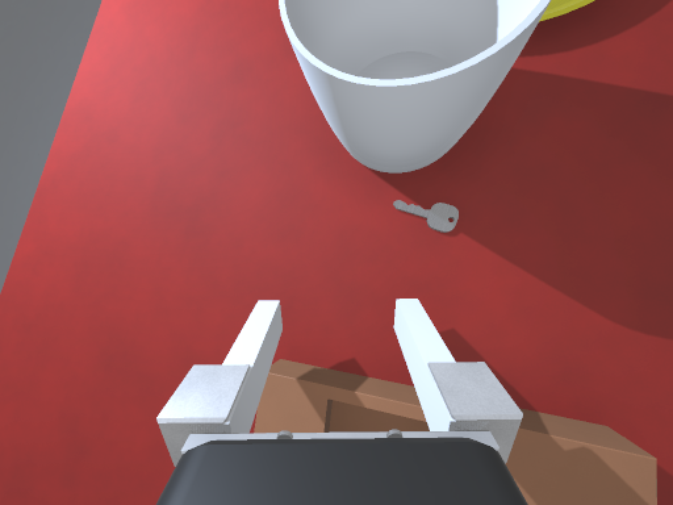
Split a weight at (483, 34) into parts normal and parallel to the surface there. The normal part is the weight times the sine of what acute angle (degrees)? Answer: about 6 deg
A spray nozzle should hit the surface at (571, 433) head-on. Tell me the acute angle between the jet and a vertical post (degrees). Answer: about 90 deg
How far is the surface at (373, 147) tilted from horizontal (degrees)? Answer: about 85 deg
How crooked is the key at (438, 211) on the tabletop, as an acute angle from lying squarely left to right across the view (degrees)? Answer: about 21 deg
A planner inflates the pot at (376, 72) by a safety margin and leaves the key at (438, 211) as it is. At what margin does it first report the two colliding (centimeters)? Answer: about 2.1cm
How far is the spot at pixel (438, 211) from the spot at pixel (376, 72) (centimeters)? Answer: about 12.0cm
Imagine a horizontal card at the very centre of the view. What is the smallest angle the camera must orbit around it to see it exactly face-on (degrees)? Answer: about 14 deg
